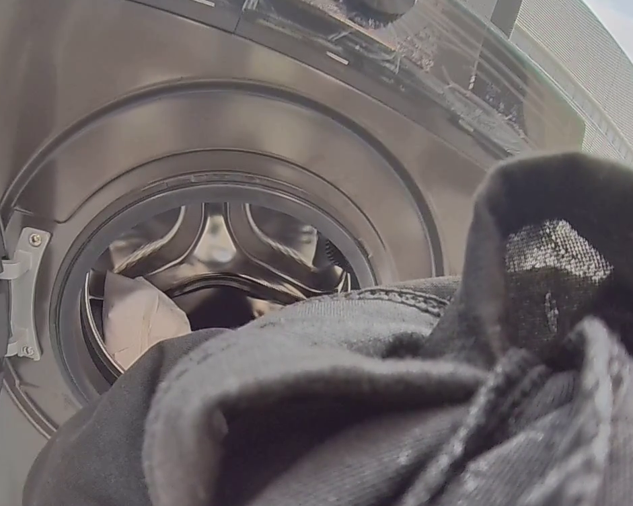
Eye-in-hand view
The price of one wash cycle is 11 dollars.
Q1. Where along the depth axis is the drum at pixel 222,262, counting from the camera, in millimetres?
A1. 565 mm

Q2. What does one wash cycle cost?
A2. 11 dollars

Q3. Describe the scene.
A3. A front-loading washing machine stands with its round opening exposed, showing a shiny metal drum with a pale cloth inside. Dark grey fabric with visible stitching fills the foreground, partly blocking the view of the opening.

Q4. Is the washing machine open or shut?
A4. Open

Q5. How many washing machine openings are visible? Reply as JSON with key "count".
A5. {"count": 1}

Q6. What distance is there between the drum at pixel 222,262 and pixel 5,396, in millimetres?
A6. 374 mm

